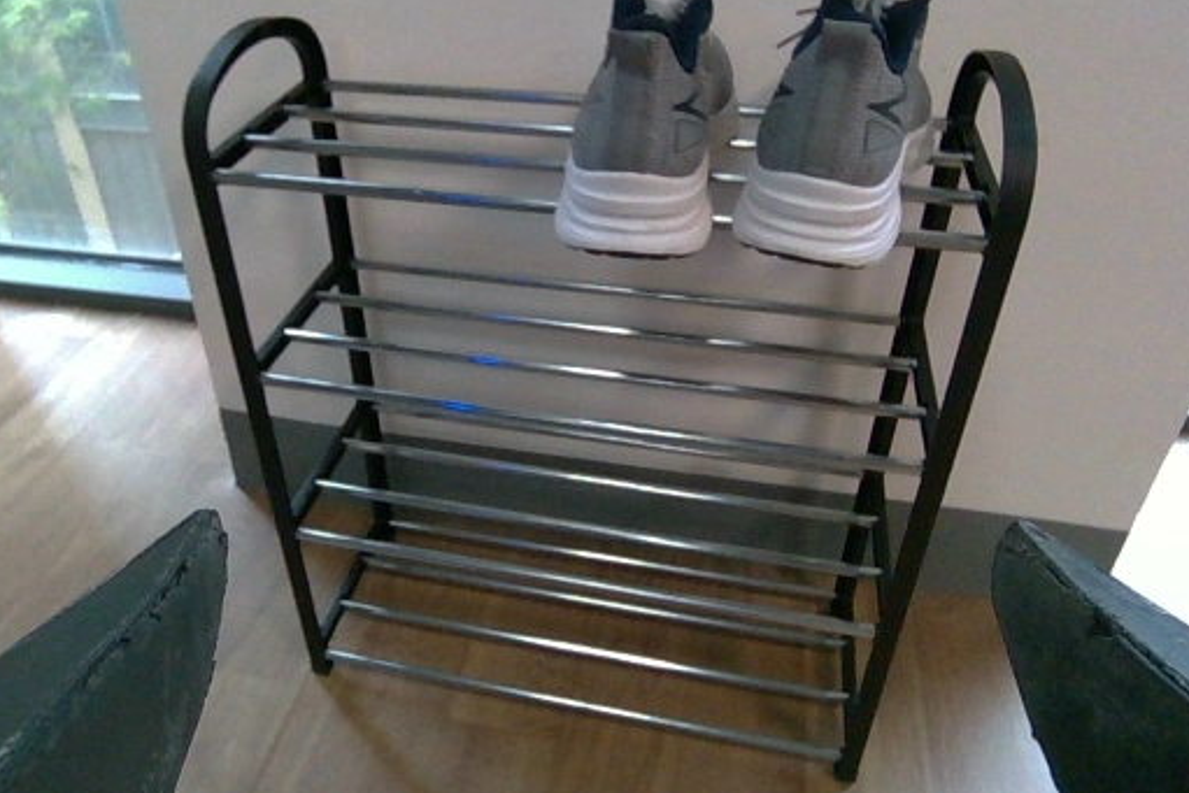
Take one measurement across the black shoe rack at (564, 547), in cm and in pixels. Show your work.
Physical size: about 47.8 cm
Opposite edges: (239, 383), (967, 417)
Size in the image = sqrt((967 - 239)^2 + (417 - 383)^2) = 729 px
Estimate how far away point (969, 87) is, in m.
0.531
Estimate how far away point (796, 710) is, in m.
0.802
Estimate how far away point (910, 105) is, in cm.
47.4
